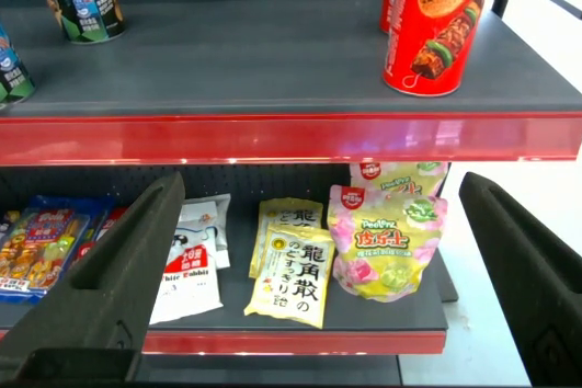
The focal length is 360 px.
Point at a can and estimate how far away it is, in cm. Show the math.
Pixel: (433, 23)
Endpoints: (389, 39), (470, 50)
Apparent size = √((470 − 389)² + (50 − 39)²) = 82 px
Physical size ≈ 6.1 cm
Distance from the camera = focal length × physical size / apparent size = 360 × 6.1 / 82 = 26.8 cm
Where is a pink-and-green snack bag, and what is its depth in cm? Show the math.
Pixel: (385, 224)
Endpoints: (333, 239), (433, 252)
Apparent size = √((433 − 333)² + (252 − 239)²) = 101 px
Physical size ≈ 16.2 cm
Distance from the camera = focal length × physical size / apparent size = 360 × 16.2 / 101 = 57.7 cm
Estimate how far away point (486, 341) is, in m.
1.05
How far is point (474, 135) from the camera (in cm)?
29.8
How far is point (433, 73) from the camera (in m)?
0.28
